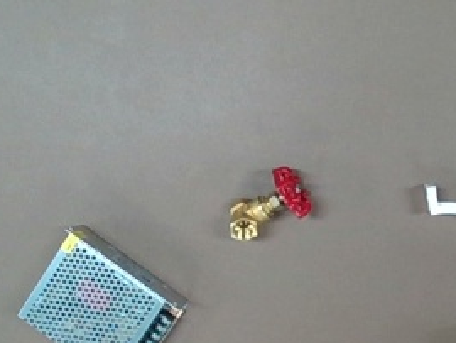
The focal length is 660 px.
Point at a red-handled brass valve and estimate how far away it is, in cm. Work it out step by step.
Position in the image: (250, 213)
Opposite edges: (230, 218), (302, 186)
Size in pixels = √((302 − 230)² + (218 − 186)²) = 79 px
True size ≈ 7.3 cm
Depth = focal length × true size / size in pixels = 660 × 7.3 / 79 = 61.0 cm
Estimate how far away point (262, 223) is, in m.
0.625
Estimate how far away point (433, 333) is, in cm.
62.9
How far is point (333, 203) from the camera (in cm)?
61.8
